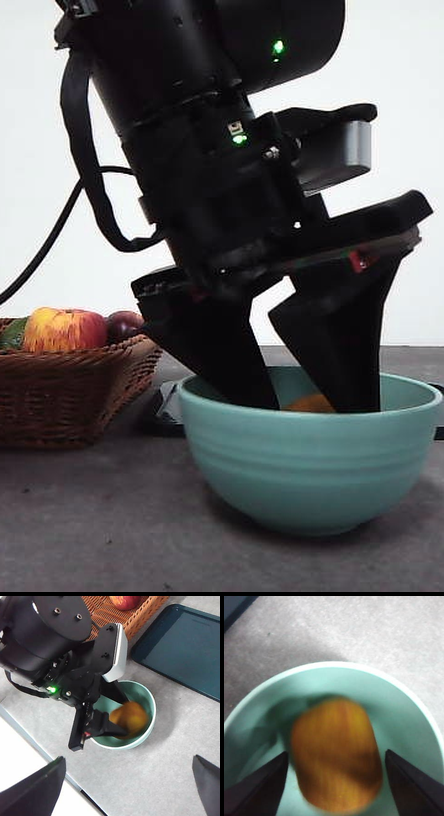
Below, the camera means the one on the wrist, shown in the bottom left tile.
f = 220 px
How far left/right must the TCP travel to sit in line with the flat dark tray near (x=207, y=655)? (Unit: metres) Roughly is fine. 0.14 m right
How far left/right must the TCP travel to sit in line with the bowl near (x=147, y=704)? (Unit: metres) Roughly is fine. 0.03 m right
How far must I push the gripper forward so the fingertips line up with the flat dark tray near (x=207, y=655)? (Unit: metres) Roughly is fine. 0.31 m
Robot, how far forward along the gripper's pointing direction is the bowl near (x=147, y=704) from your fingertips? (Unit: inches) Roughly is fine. 9 in
